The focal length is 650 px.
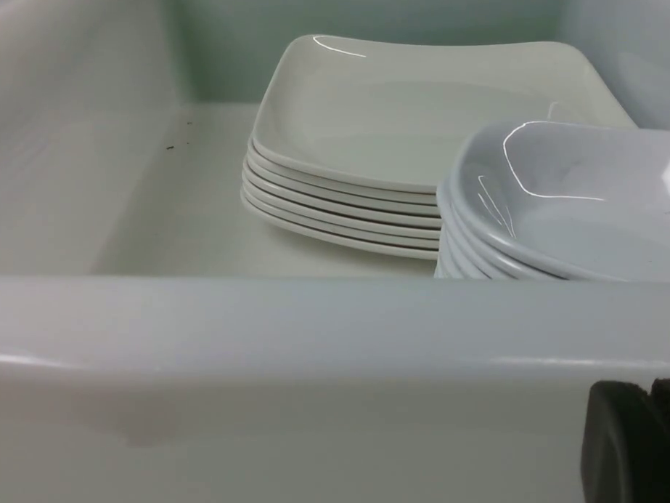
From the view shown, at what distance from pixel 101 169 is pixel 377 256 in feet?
0.59

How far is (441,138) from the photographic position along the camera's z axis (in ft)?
1.44

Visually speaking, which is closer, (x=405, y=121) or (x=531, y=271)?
(x=531, y=271)

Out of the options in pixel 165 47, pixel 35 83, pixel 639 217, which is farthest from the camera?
pixel 165 47

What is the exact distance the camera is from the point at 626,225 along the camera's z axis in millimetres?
251

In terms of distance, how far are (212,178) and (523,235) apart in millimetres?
287

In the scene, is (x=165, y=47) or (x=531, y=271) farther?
(x=165, y=47)

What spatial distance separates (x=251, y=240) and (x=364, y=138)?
0.10 meters

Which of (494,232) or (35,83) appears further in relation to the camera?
(35,83)

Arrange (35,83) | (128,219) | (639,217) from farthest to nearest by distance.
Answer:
(128,219), (35,83), (639,217)

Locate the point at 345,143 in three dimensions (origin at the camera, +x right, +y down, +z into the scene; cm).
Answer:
(0.7, -7.0, 42.5)

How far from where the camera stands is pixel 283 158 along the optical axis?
0.36 m

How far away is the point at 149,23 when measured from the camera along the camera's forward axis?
507 millimetres

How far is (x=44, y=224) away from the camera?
0.35 m

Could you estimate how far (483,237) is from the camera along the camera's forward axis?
208 mm

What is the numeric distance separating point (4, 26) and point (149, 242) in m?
0.14

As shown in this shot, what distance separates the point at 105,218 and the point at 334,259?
5.79 inches

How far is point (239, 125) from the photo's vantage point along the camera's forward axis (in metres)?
0.56

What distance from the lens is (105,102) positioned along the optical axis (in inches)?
17.04

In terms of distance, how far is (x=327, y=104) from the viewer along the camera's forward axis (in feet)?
1.55

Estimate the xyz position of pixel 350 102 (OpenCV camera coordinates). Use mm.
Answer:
(12, -108, 477)

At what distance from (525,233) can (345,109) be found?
251 mm

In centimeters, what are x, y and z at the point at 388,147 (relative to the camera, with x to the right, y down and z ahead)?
(3.4, -6.7, 41.8)
